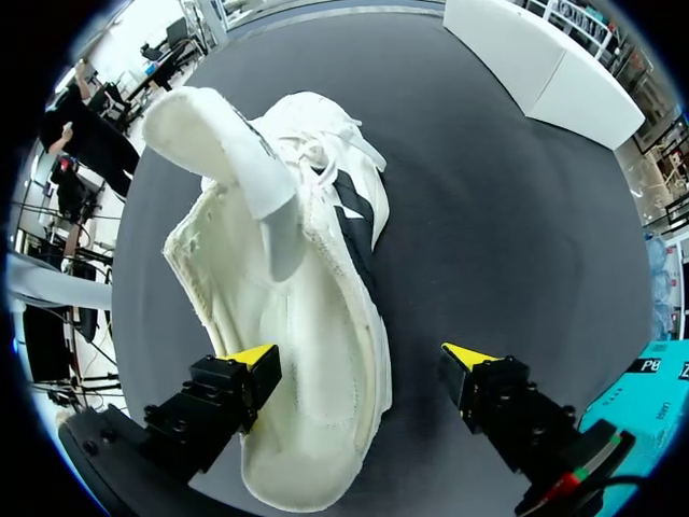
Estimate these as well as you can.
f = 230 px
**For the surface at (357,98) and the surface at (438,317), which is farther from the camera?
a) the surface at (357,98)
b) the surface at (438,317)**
a

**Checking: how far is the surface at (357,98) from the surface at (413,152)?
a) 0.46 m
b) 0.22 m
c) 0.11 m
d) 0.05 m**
c

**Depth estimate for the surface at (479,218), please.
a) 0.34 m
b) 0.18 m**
b

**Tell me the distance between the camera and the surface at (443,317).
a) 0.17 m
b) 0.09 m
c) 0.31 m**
a

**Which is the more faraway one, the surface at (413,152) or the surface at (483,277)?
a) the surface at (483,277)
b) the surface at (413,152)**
b

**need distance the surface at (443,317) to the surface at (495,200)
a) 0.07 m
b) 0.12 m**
b

